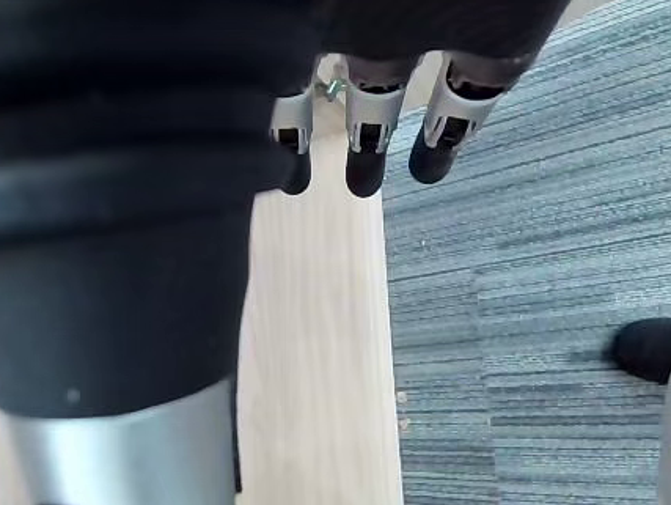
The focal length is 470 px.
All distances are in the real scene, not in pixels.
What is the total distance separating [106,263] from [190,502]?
0.033 meters

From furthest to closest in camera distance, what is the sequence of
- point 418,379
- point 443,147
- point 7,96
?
point 418,379 → point 443,147 → point 7,96

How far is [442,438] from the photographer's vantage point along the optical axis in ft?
1.995

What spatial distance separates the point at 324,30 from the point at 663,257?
1.965ft

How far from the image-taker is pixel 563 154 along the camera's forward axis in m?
0.624

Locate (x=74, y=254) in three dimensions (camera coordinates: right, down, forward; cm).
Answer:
(-2.8, 0.0, 4.9)

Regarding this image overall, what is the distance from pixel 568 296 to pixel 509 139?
0.721 ft

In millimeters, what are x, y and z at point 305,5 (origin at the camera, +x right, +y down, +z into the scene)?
(-4, -32, 64)

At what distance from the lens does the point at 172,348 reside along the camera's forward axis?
0.055m

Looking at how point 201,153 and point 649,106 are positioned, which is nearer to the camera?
point 201,153

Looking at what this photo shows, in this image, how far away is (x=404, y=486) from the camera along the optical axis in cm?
60.9

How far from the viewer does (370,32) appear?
0.082 metres

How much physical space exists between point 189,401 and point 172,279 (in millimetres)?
16

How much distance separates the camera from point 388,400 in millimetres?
621

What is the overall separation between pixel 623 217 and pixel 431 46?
578mm

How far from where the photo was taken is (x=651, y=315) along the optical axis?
0.542 metres

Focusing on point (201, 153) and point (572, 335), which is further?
point (572, 335)

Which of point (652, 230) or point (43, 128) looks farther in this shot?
point (652, 230)

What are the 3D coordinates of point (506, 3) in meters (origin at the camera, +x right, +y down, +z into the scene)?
(0.027, -0.039, 0.080)

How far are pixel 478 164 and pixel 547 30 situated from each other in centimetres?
60.3

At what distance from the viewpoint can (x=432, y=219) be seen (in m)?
0.683

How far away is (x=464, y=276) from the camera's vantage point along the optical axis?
2.114ft

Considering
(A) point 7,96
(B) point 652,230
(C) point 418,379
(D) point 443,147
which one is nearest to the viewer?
(A) point 7,96
